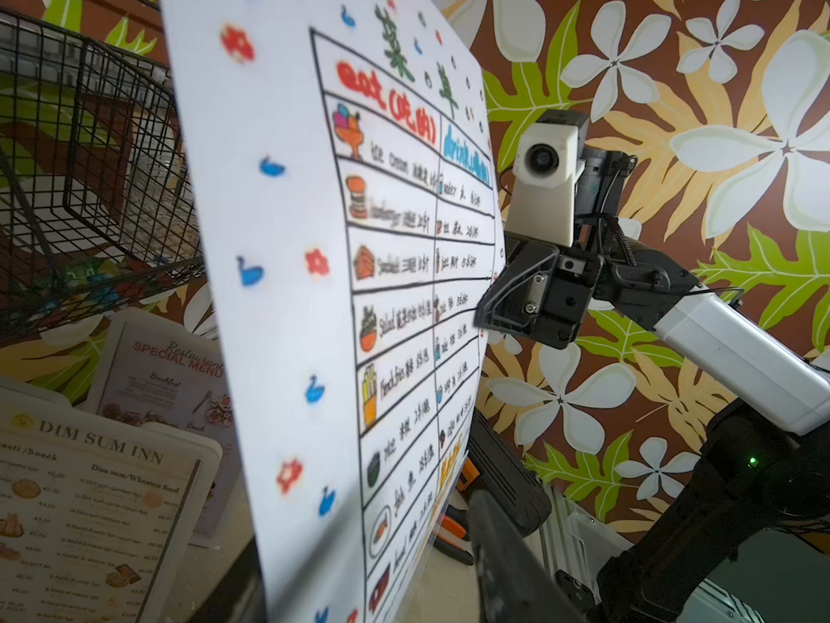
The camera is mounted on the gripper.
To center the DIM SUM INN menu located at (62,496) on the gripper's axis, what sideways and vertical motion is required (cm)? 23.3 cm left, 13.5 cm down
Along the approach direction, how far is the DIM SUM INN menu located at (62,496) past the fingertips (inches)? 4.1 in
